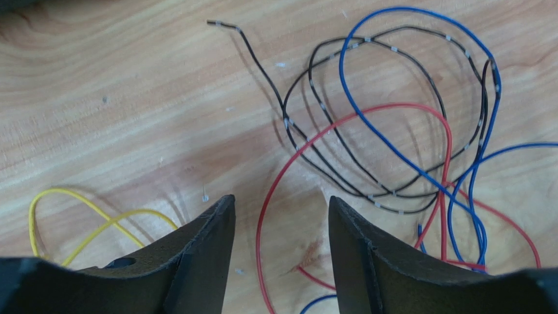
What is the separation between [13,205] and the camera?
143mm

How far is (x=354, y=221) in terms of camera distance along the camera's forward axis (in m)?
0.108

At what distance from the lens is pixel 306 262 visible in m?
0.160

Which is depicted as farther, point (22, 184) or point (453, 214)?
point (453, 214)

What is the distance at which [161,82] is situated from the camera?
0.150 metres

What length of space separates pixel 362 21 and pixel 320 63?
3.1 centimetres

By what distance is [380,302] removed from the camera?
0.220 feet

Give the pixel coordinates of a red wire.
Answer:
(260, 229)

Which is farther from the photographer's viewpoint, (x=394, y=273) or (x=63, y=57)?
(x=63, y=57)

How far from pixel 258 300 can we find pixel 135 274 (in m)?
0.114

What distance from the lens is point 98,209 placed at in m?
0.147

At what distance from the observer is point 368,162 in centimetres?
16.3

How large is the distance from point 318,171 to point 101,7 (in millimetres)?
127

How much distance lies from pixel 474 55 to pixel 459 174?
65 mm

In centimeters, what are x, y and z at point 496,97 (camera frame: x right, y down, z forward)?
(11.9, -3.3, 17.1)

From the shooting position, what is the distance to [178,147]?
0.497 feet

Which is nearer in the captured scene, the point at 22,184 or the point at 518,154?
the point at 22,184

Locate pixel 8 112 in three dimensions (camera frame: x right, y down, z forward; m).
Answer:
(-0.121, -0.020, 0.142)
